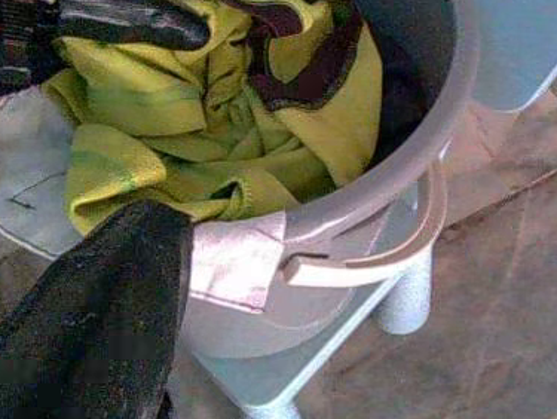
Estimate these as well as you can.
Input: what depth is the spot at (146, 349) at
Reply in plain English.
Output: Measured from the camera, the spot at (146, 349) is 8.3 cm away.
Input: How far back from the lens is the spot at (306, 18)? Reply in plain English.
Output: The estimated depth of the spot at (306, 18) from the camera is 34.3 cm.
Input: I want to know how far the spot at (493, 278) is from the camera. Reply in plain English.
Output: Relative to the camera, the spot at (493, 278) sits at a depth of 88.4 cm.
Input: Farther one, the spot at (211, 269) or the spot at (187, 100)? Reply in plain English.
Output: Of the spot at (211, 269) and the spot at (187, 100), the more distant from the viewpoint is the spot at (187, 100).
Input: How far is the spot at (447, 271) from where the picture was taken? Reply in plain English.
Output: In this image, the depth of the spot at (447, 271) is roughly 89.3 cm.
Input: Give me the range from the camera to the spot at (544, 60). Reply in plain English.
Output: The estimated depth of the spot at (544, 60) from the camera is 41.0 cm.
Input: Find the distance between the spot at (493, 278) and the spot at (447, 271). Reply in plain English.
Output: As the crow flies, the spot at (493, 278) to the spot at (447, 271) is 7.1 cm.
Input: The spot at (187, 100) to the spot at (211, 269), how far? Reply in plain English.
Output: Measured in 3D, the distance from the spot at (187, 100) to the spot at (211, 269) is 11.4 cm.
